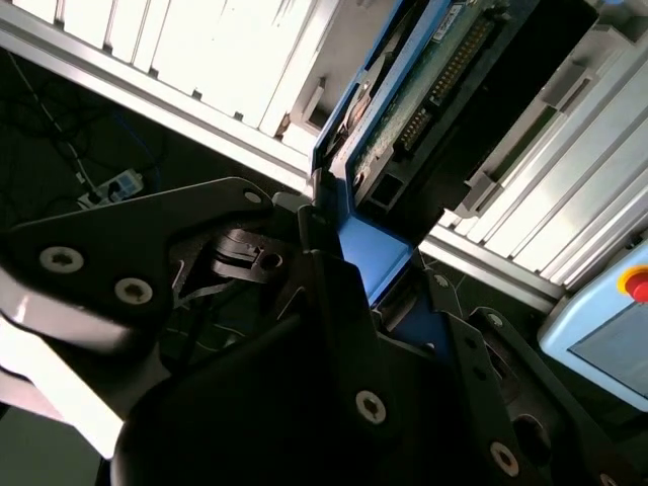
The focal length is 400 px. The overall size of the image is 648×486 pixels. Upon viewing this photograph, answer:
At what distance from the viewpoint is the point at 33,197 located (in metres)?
1.31

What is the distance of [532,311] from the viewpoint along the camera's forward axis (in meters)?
0.49

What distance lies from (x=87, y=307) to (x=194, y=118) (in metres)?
0.34

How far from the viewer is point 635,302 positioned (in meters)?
0.42

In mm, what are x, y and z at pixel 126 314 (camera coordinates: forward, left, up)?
(65, 32, -12)

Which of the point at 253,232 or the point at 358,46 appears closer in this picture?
the point at 253,232

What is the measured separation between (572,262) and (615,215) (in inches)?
2.50

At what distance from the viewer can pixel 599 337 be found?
17.53 inches

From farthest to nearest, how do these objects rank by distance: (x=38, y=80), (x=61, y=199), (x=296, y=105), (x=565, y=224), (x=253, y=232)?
(x=61, y=199) → (x=38, y=80) → (x=565, y=224) → (x=296, y=105) → (x=253, y=232)

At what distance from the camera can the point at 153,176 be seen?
4.205 feet

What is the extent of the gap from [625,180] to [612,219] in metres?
0.04

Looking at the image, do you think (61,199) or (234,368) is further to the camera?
(61,199)

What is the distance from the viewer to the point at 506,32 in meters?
0.10

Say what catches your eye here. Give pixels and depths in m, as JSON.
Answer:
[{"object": "disk", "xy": [425, 90], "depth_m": 0.117}]

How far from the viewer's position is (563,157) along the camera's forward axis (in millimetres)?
377

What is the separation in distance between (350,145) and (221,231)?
0.09 meters

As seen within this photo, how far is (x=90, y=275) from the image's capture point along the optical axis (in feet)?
0.22

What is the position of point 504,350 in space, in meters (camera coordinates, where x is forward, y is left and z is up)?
(0.111, -0.051, -0.031)
